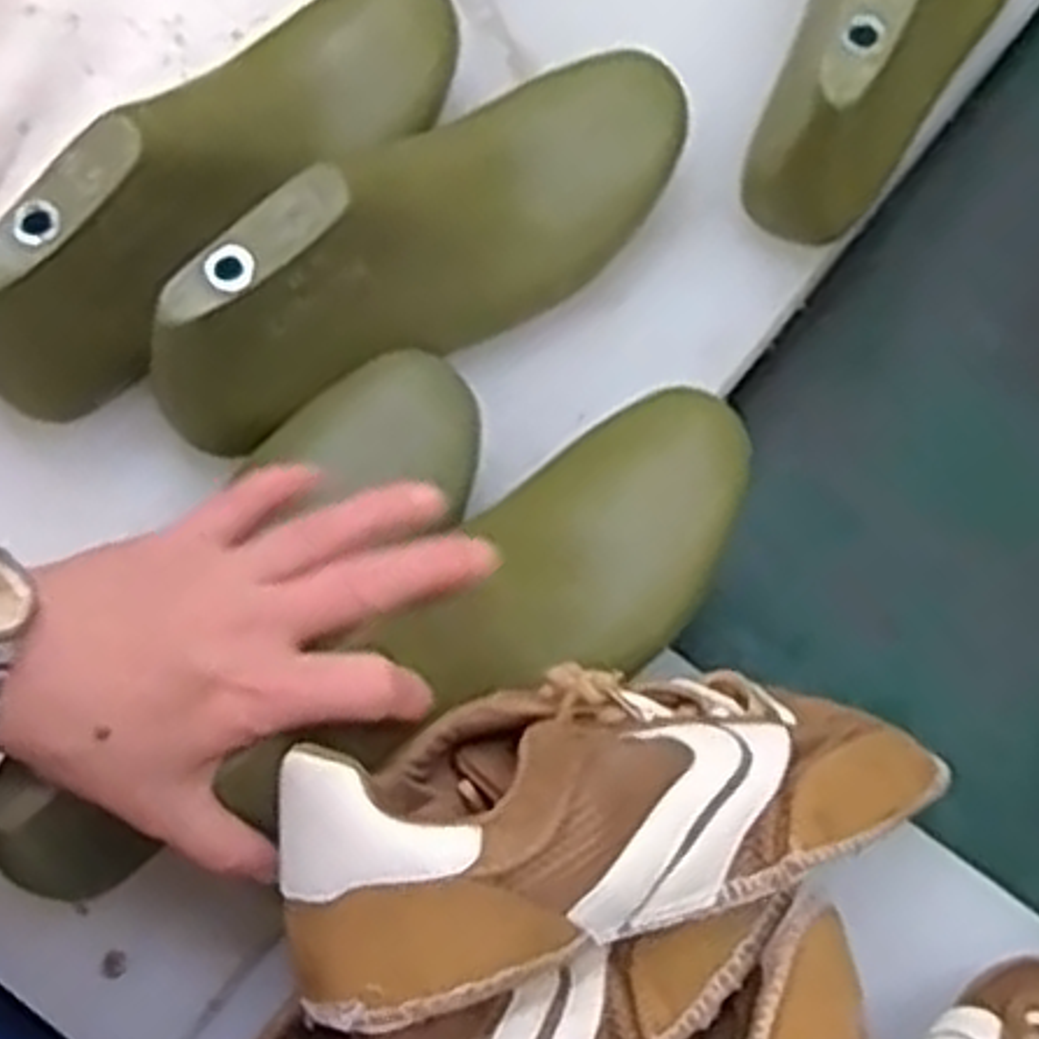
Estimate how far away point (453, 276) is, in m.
0.515
